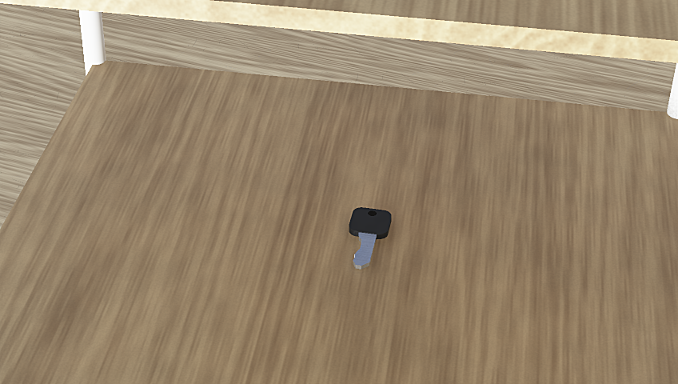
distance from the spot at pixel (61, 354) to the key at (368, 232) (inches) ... 5.9
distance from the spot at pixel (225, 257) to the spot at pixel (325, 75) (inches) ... 86.8
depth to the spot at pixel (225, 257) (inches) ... 23.2
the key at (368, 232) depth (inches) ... 23.7
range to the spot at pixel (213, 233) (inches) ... 23.8
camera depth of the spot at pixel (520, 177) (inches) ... 25.3
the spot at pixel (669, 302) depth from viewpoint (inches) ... 22.5
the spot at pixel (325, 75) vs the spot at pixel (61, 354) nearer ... spot at pixel (61, 354)
